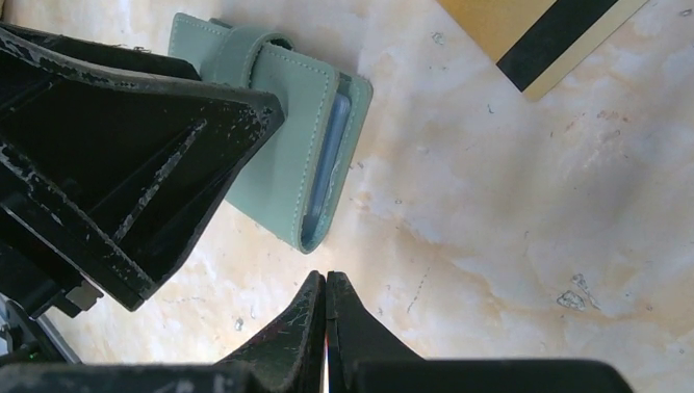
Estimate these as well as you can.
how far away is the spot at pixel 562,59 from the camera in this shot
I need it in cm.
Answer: roughly 13.4 centimetres
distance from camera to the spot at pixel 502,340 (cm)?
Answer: roughly 15.5 centimetres
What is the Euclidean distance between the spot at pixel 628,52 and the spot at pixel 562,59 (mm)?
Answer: roughly 17 millimetres
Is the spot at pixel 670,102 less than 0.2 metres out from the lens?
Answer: yes
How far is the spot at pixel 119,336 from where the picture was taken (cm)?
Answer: roughly 34.3 centimetres
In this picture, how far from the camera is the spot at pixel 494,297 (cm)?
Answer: roughly 15.5 centimetres
